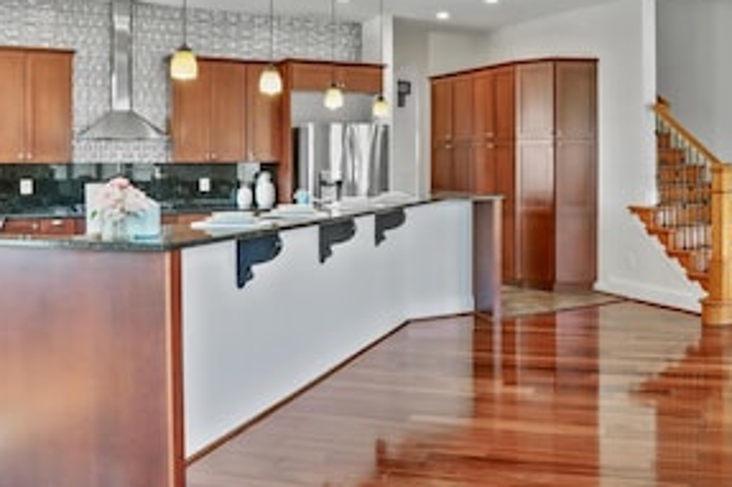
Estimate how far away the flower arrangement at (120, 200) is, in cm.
313.7
